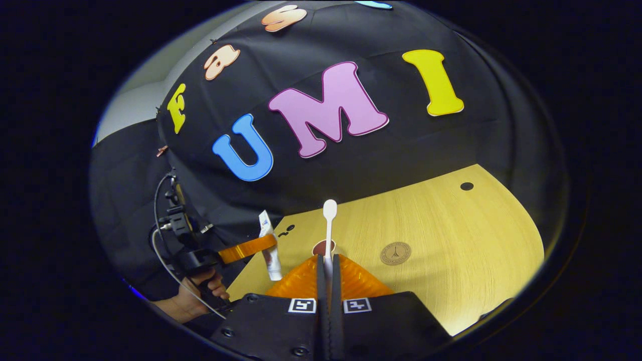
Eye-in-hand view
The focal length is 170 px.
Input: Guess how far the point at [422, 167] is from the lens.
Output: About 56.9 cm.
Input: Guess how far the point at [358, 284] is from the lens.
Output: About 8.8 cm.
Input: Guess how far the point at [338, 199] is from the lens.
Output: About 75.7 cm.
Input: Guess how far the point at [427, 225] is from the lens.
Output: About 40.7 cm.
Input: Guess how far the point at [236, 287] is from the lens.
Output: About 52.4 cm.
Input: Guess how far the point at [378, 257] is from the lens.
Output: About 40.7 cm.
